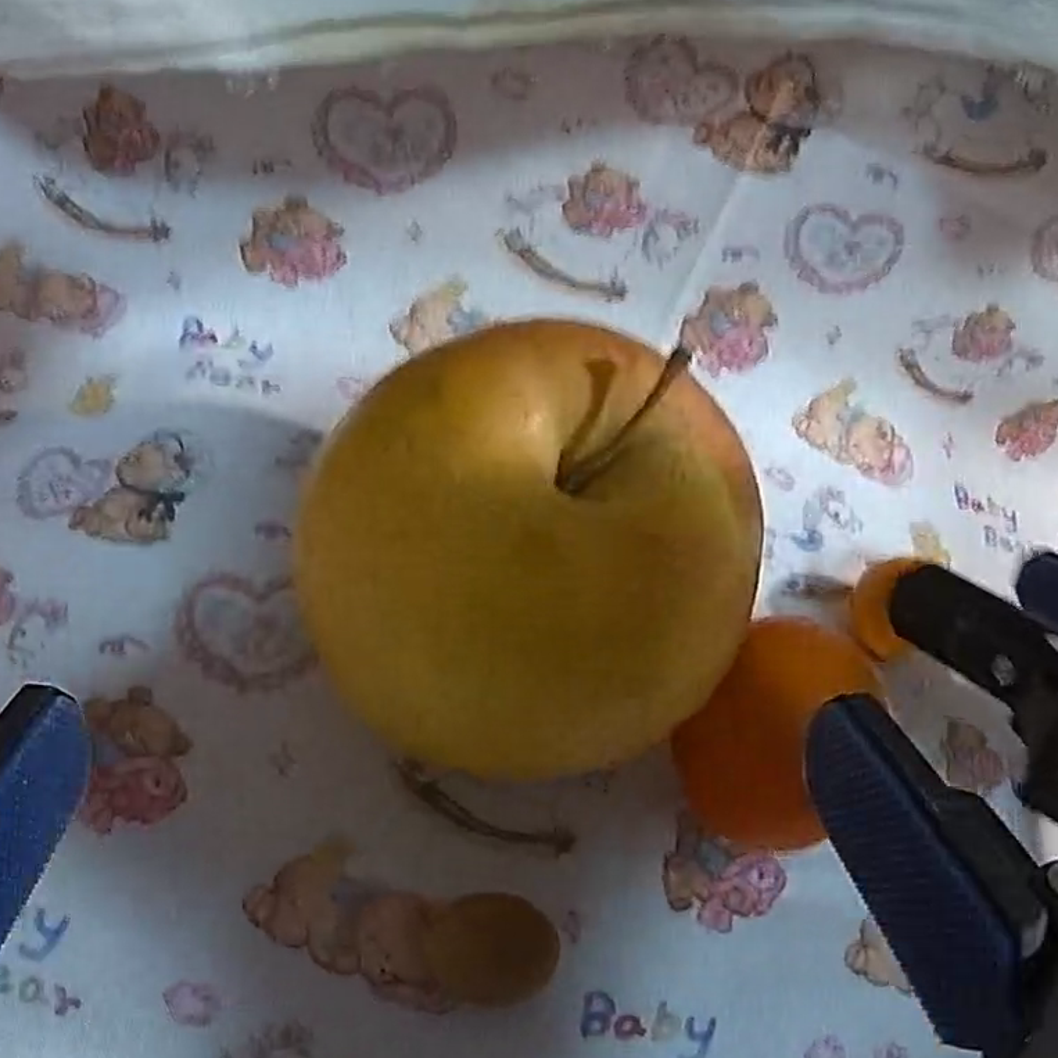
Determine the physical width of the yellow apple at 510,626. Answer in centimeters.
8.2
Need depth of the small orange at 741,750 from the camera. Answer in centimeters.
14.8
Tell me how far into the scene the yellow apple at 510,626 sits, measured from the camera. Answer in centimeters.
12.7
